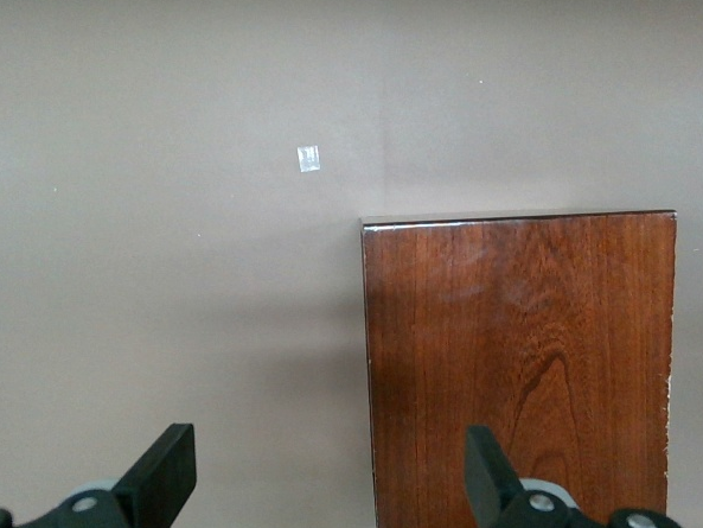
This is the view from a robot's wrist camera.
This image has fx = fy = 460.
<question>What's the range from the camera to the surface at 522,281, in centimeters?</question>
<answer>about 37.1 cm</answer>
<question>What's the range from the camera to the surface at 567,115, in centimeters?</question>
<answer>about 55.8 cm</answer>
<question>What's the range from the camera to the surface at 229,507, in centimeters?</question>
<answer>about 62.0 cm</answer>
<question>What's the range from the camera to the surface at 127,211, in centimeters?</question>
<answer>about 57.2 cm</answer>
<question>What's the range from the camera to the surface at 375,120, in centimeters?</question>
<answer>about 55.9 cm</answer>
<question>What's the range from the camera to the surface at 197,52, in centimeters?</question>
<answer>about 55.0 cm</answer>
